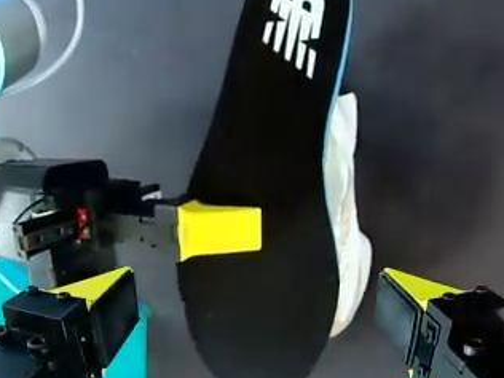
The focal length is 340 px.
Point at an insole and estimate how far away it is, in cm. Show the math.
Pixel: (259, 310)
Opposite edges: (193, 171), (322, 178)
Span in the image = √((322 − 193)² + (178 − 171)²) = 129 px
Real span ≈ 6.5 cm
Depth = focal length × real span ÷ span in the image = 340 × 6.5 ÷ 129 = 17.1 cm
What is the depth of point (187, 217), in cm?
15.2
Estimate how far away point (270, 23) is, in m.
0.170
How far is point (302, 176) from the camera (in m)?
0.160
